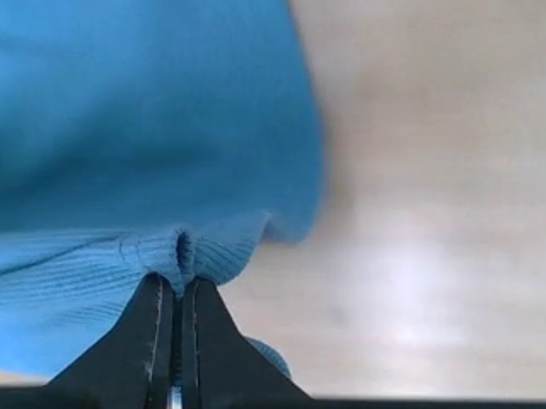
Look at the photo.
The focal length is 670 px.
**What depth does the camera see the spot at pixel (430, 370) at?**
23.7 cm

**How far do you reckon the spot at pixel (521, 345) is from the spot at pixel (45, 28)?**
19.8 cm

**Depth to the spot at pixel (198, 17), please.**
22.3 cm

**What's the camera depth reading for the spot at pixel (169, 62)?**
22.9 cm

